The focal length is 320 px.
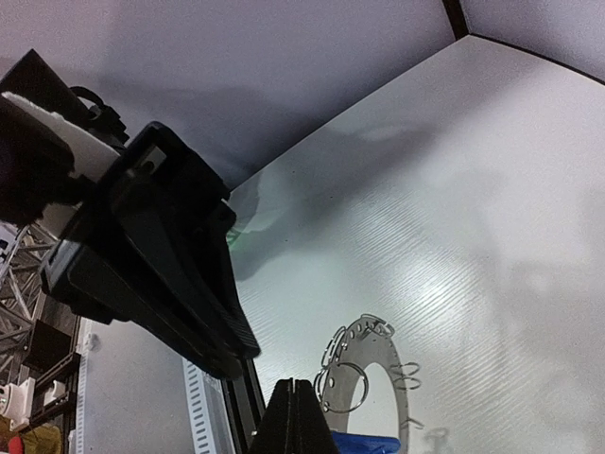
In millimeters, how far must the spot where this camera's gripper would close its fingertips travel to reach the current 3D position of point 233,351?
26

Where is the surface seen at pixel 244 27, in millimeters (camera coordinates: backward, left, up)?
(-545, 97, 389)

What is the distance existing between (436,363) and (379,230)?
19.4 cm

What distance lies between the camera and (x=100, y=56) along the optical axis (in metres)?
0.48

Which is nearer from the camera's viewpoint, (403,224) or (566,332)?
(566,332)

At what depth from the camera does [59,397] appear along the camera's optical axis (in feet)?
1.82

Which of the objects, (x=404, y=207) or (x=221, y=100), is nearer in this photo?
(x=404, y=207)

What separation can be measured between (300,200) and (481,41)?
1.822 feet

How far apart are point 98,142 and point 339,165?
461mm

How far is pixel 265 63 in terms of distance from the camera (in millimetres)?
601

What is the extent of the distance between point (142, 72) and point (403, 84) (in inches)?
20.73

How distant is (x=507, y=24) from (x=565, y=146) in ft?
1.24

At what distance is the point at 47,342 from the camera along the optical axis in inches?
75.99

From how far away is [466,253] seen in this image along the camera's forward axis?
1.102ft

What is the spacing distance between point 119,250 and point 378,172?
0.43 meters

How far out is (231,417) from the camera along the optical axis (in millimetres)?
366

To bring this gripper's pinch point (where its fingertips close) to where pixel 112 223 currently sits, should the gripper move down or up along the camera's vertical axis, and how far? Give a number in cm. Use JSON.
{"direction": "up", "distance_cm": 5.4}

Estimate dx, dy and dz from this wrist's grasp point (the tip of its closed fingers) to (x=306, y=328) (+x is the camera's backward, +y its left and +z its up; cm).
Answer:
(-30.0, -1.5, -7.5)

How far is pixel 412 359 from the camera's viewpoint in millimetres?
301

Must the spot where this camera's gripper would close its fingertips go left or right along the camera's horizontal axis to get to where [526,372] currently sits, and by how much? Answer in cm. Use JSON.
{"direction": "right", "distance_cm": 21.6}

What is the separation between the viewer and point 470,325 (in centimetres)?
28.7

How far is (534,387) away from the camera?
0.707 ft

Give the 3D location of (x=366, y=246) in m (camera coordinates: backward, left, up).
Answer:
(-0.421, -0.095, -0.025)

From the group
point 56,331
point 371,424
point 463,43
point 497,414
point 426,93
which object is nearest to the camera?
point 497,414

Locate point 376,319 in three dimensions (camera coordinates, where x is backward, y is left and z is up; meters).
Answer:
(-0.352, -0.094, -0.104)

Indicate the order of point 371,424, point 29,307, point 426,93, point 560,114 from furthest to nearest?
point 29,307 > point 426,93 > point 560,114 > point 371,424

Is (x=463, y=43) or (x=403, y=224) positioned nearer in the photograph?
(x=403, y=224)
